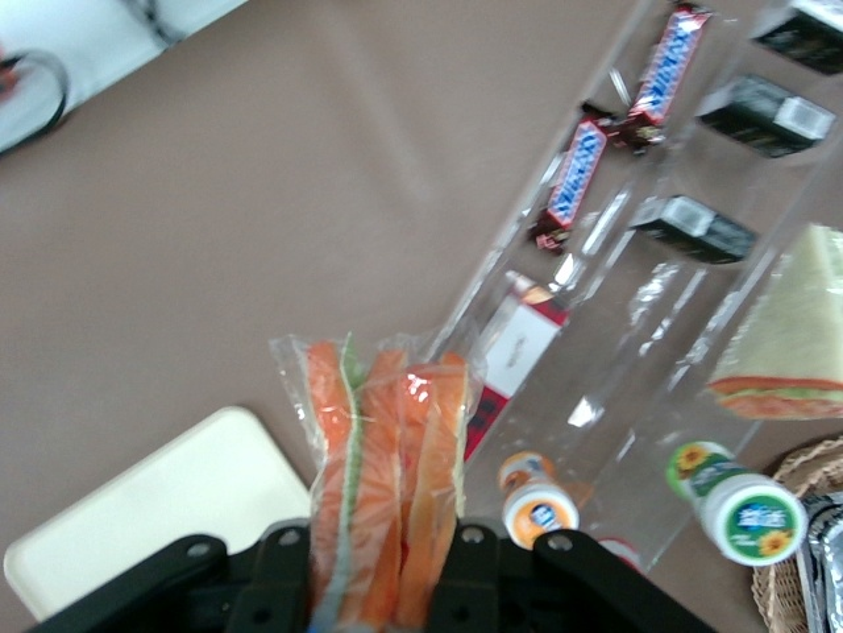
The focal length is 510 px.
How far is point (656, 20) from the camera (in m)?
0.490
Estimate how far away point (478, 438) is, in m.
0.447
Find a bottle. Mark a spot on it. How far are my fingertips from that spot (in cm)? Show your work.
Where the fingertips would meet: at (395, 491), depth: about 15.5 cm
Bottle: at (751, 514), depth: about 31.4 cm
Ahead = object depth - fingertip depth = 31.4 - 15.5 = 15.9 cm
Right of the fingertips: about 21.2 cm
Down from the fingertips: about 7.0 cm
Distance = sqrt(ahead^2 + right^2 + down^2) = sqrt(15.9^2 + 21.2^2 + 7.0^2) = 27.4 cm
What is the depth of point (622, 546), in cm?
39.2
